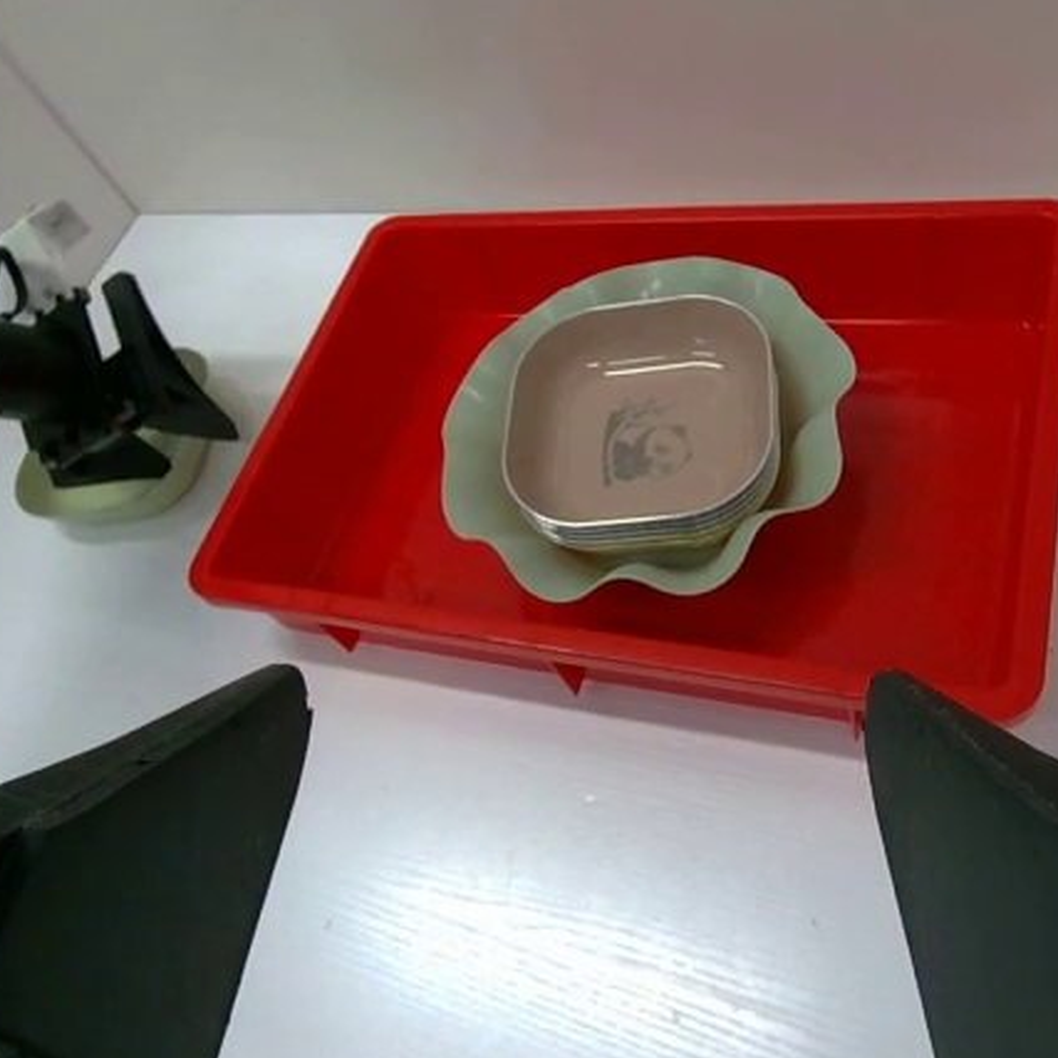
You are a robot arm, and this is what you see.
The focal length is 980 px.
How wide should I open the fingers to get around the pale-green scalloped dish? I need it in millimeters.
Just about 209 millimetres.

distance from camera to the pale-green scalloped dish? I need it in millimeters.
It's 505 millimetres away.

